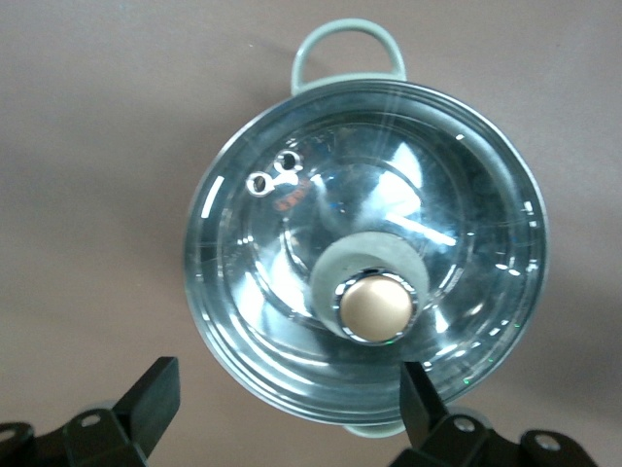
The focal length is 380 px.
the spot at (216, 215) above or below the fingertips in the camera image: above
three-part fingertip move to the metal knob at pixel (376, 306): right 0.042 m, then up 0.025 m, then forward 0.028 m
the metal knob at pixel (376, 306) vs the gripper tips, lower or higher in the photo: higher
